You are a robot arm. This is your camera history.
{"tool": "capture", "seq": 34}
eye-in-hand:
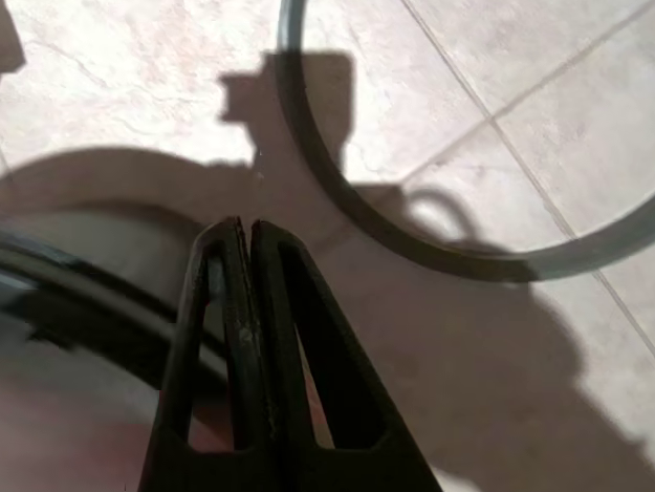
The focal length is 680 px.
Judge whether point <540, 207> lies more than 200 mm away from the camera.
Yes
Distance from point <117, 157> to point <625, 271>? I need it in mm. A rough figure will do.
284 mm
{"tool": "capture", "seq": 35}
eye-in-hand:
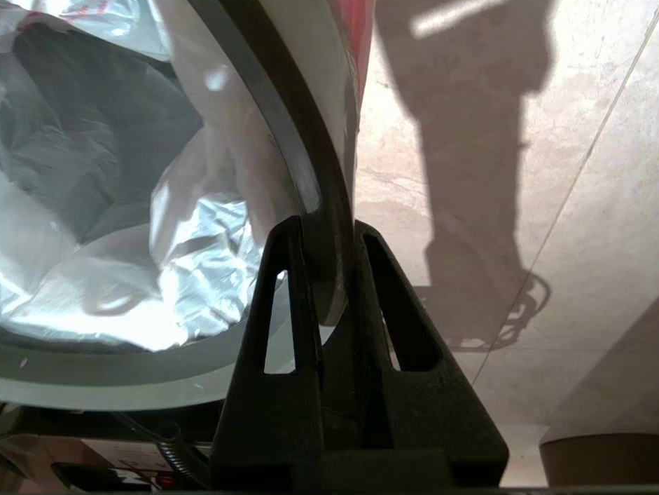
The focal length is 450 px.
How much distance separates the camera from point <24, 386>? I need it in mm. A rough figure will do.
193 mm
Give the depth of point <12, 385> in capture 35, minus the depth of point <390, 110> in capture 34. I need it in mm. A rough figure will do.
-169 mm
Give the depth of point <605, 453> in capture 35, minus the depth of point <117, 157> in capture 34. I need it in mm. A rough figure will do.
636 mm
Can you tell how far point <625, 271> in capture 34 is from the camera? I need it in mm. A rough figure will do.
404 mm
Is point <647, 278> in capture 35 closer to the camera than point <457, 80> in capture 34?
No
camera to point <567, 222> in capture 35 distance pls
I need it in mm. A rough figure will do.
518 mm
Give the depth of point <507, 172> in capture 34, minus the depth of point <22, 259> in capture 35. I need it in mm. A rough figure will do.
191 mm
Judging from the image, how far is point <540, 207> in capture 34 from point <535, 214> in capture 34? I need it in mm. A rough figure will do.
5 mm
